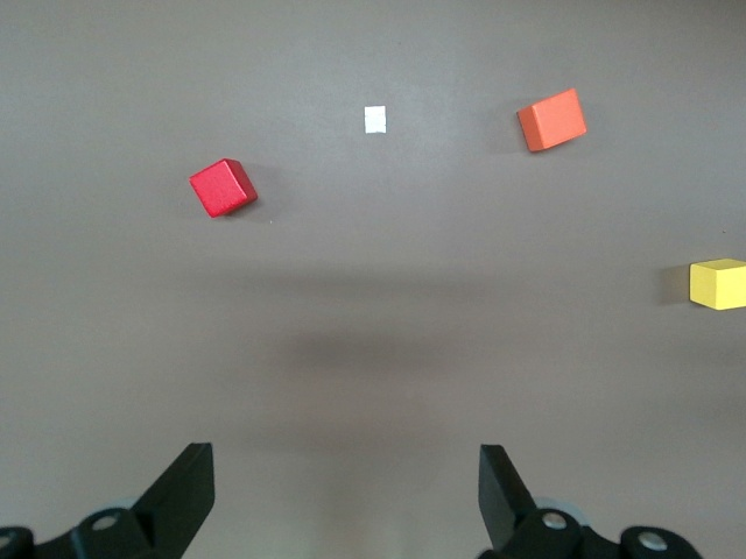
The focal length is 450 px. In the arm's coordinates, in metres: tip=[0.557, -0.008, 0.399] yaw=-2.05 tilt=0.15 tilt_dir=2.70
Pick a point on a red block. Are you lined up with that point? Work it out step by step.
Red block: at (224, 186)
Spot straight below the gripper: (366, 256)
Offset right in the picture ~ -0.149 m
Offset up in the picture ~ 0.088 m
Picture right, in the arm's axes = (cos(yaw), sin(yaw)) = (cos(-2.05), sin(-2.05)) = (-0.461, -0.887)
Picture up, in the arm's axes = (-sin(yaw), cos(yaw)) = (0.887, -0.461)
Move = offset right * picture right + offset up * picture up = -0.149 * (-0.461, -0.887) + 0.088 * (0.887, -0.461) = (0.147, 0.092) m
New position = tip + move = (0.557, -0.008) + (0.147, 0.092) = (0.704, 0.084) m
Distance to move = sqrt(0.147**2 + 0.092**2) = 0.173 m
Lined up (within 0.02 m)? 0.173 >= 0.02, so no
